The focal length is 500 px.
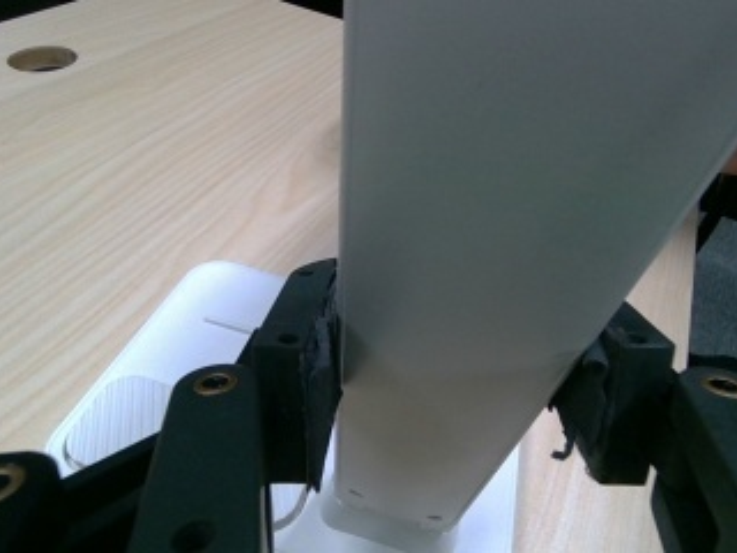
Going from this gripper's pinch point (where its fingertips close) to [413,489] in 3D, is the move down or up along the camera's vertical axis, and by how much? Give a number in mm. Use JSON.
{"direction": "down", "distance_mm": 54}

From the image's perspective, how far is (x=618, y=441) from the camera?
7.7 centimetres

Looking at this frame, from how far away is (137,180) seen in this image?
320mm

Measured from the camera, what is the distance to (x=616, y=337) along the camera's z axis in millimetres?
76

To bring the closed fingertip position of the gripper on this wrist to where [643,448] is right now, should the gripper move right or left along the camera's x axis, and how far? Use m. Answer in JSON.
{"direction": "right", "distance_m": 0.027}

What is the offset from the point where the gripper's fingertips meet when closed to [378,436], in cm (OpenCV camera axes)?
(-1.4, 3.0, 0.2)

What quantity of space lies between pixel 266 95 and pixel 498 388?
37.8cm

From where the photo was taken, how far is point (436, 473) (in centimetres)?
12.5

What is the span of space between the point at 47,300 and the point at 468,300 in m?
0.244

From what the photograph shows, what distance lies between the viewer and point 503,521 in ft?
0.613

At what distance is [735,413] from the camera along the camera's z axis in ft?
0.199

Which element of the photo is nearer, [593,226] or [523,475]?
[593,226]

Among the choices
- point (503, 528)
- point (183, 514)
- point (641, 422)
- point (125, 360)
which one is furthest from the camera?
point (125, 360)

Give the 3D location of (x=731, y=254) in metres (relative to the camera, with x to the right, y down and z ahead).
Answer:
(1.024, -0.062, 1.343)

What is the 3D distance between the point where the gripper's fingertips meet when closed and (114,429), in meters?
0.147

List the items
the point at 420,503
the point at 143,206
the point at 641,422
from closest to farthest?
the point at 641,422 → the point at 420,503 → the point at 143,206

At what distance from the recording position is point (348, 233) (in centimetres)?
7.0

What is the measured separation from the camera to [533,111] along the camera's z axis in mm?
52

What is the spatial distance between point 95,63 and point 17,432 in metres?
0.335

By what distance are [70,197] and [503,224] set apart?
31.0 centimetres

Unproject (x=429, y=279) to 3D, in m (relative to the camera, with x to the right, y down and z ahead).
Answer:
(0.009, 0.000, 0.073)

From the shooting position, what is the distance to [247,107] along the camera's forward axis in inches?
15.48

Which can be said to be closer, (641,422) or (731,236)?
(641,422)

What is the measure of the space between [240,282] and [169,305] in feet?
0.116

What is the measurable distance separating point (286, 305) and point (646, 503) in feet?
0.620

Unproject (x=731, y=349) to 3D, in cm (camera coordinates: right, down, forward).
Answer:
(84.4, 16.9, 110.7)

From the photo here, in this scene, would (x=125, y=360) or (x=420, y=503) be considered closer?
(x=420, y=503)
